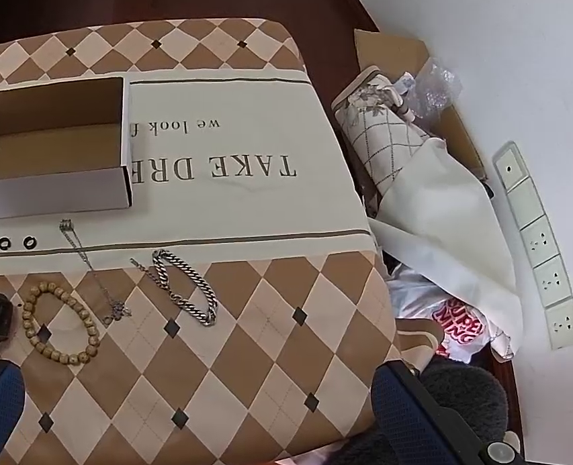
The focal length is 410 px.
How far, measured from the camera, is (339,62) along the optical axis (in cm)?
130.3

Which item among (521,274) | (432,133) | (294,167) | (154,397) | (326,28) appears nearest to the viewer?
(154,397)

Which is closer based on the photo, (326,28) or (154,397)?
(154,397)

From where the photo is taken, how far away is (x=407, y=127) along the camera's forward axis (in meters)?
0.931

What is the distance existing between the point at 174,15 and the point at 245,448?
4.361 feet

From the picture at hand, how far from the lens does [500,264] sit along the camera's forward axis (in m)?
0.785

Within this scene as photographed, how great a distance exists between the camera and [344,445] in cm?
36.3

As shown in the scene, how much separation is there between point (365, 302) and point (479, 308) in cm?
43.4

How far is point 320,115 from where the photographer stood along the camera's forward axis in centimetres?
52.3

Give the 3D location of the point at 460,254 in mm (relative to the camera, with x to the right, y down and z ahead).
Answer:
(357, 42, 792)

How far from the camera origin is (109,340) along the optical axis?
0.342 metres

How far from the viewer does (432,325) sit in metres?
0.483

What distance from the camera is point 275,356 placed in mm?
376

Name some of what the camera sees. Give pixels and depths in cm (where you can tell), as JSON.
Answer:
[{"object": "diamond-pattern cloth", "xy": [248, 380], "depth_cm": 36.1}, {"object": "wooden bead bracelet", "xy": [62, 321]}, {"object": "thin necklace", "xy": [94, 269]}, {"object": "open empty cardboard box", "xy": [43, 155], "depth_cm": 40.1}, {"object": "white power strip", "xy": [537, 245], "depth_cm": 79.3}, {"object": "heavy silver link bracelet", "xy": [186, 287]}]

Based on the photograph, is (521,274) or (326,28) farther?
(326,28)

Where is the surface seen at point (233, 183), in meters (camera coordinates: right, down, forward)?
(-0.057, -0.053, 0.444)

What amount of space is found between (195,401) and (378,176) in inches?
26.01

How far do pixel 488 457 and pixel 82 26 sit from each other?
1454 millimetres
